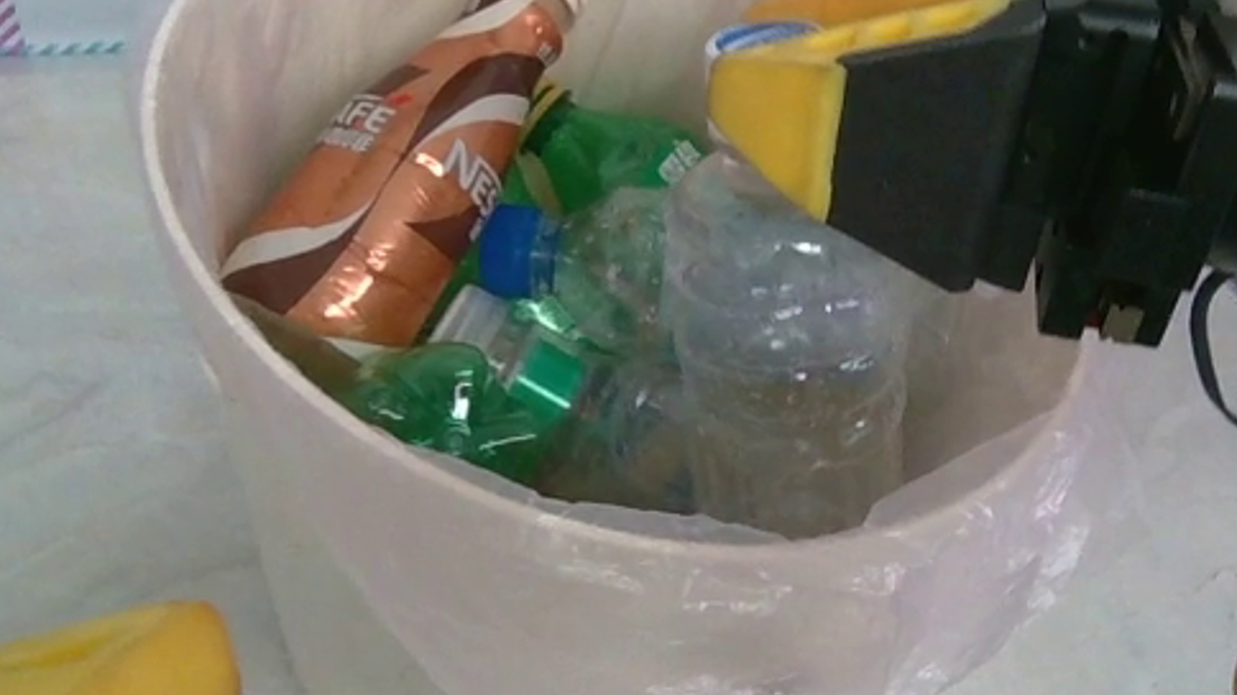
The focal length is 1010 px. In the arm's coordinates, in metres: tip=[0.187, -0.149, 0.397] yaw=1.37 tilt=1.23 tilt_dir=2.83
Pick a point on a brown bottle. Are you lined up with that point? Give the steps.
Brown bottle: at (410, 185)
Where the gripper would land if lowered vertically: below the picture
Offset right in the picture: about -0.059 m
Offset up in the picture: about 0.190 m
Picture right, in the arm's axes = (cos(yaw), sin(yaw)) = (cos(1.37), sin(1.37)) = (0.199, 0.980)
Picture up, in the arm's axes = (-sin(yaw), cos(yaw)) = (-0.980, 0.199)
Move = offset right * picture right + offset up * picture up = -0.059 * (0.199, 0.980) + 0.190 * (-0.980, 0.199) = (-0.198, -0.020) m
Goal = tip + move = (0.187, -0.149) + (-0.198, -0.020) = (-0.011, -0.169) m
Distance to move = sqrt((-0.198)^2 + (-0.020)^2) = 0.199 m
Lined up (within 0.02 m)? 0.199 >= 0.02, so no
